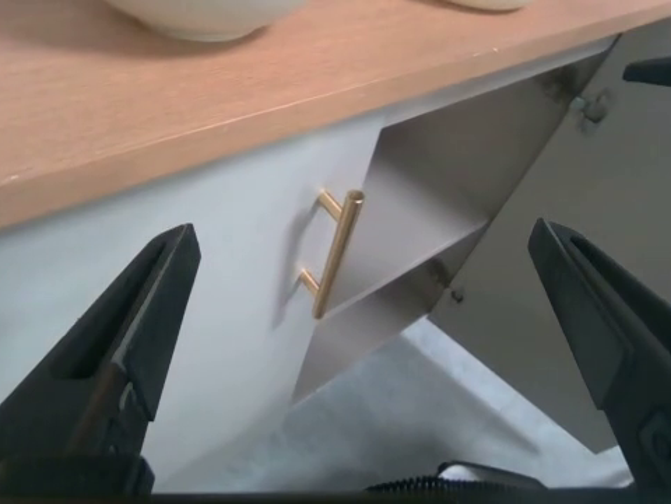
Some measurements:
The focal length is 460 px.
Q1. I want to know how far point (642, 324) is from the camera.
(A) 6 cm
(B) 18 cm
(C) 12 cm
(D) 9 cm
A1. (D) 9 cm

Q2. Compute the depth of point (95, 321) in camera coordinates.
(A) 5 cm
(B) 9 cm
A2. (B) 9 cm

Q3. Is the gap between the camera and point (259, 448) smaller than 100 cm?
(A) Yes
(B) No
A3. (A) Yes

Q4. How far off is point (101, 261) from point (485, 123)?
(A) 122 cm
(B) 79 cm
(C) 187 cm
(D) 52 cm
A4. (D) 52 cm

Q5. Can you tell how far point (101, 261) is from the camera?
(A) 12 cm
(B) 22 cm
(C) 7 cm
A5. (B) 22 cm

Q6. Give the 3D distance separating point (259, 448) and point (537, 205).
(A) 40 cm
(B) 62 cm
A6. (B) 62 cm

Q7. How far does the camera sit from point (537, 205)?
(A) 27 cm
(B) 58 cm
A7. (B) 58 cm

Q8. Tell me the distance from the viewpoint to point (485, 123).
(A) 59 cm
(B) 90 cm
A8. (A) 59 cm

